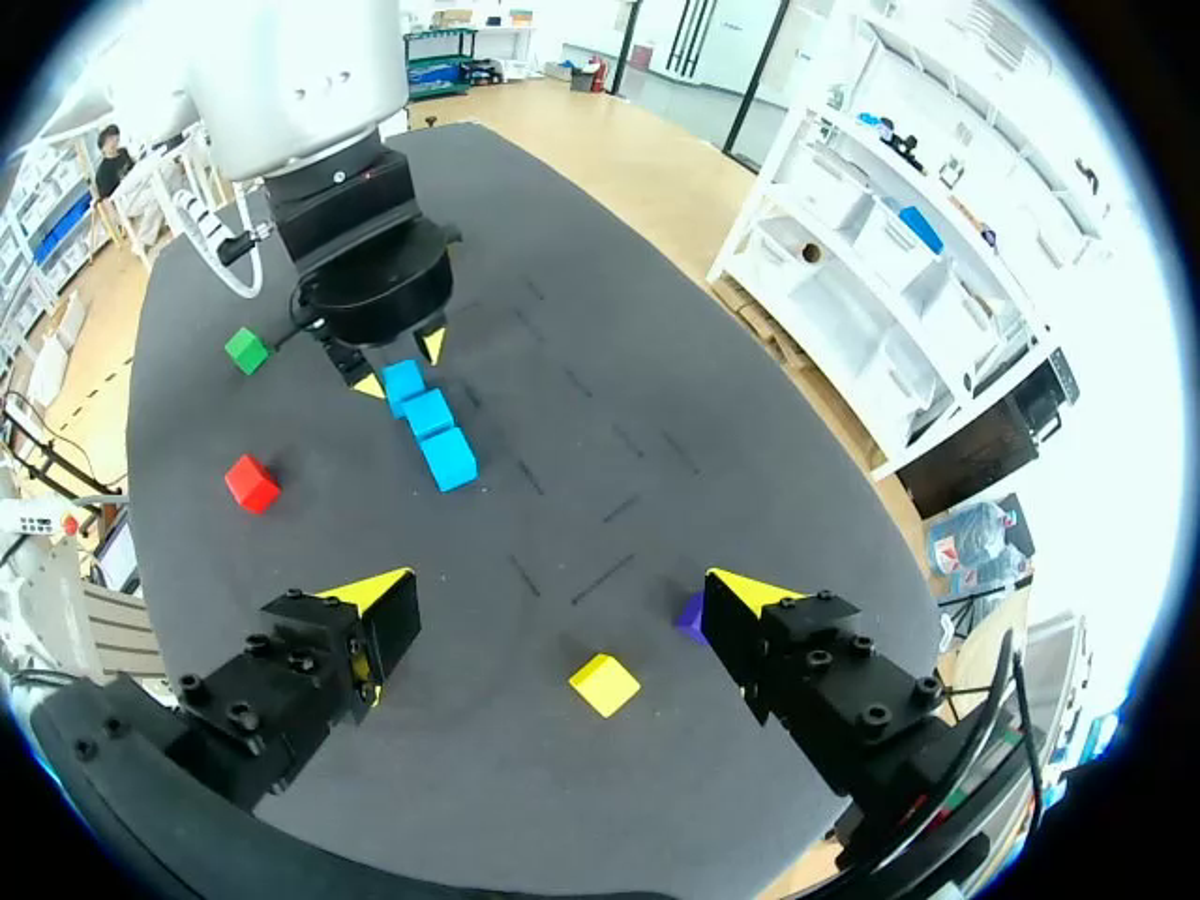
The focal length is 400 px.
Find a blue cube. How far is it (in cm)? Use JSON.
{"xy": [426, 411], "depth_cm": 27.1}
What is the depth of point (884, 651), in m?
0.26
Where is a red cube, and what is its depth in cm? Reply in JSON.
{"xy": [252, 486], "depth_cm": 21.7}
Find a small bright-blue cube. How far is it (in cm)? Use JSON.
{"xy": [447, 450], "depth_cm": 26.0}
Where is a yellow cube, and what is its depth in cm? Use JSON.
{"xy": [602, 683], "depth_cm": 20.5}
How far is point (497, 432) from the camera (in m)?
0.30
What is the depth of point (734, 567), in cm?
28.4
